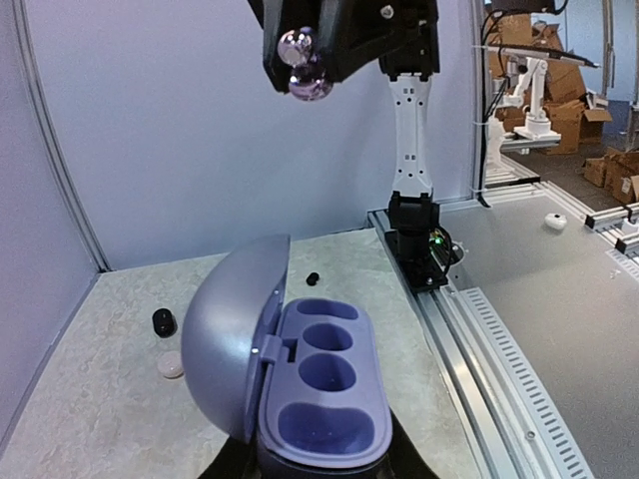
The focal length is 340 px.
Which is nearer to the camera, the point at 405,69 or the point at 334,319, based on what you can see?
the point at 334,319

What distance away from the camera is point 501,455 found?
0.29 metres

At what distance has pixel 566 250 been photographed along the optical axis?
0.57 m

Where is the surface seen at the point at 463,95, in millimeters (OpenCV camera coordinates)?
(340, -324, 693)

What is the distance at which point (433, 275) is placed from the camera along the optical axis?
0.57 metres

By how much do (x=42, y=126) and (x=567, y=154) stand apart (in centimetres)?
442.6

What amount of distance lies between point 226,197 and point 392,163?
0.39 meters

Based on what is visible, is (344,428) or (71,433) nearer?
(344,428)

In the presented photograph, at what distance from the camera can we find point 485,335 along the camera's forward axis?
1.466 feet

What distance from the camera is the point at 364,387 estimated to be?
0.230ft

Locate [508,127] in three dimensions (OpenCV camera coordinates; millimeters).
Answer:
(801, -451, 1218)

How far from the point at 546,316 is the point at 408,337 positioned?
0.23 metres

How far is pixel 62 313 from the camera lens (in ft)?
2.04

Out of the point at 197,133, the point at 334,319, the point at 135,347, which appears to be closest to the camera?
the point at 334,319

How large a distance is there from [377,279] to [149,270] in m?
0.53

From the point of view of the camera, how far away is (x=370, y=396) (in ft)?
0.22

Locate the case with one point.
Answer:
(324, 384)

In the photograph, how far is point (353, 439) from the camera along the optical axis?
0.200 ft
